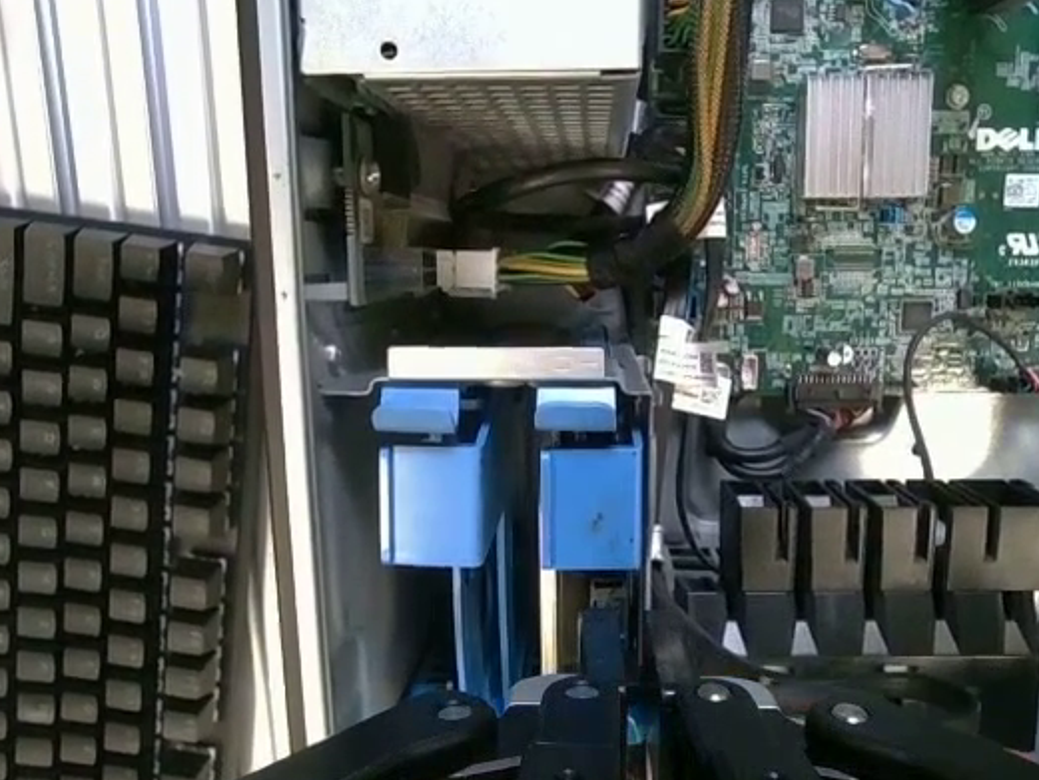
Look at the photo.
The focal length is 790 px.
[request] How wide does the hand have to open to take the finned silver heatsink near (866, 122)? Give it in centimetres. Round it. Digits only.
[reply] 4
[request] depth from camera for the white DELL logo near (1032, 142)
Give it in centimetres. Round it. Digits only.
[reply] 28
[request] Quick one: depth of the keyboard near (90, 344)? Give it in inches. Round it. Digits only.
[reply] 11
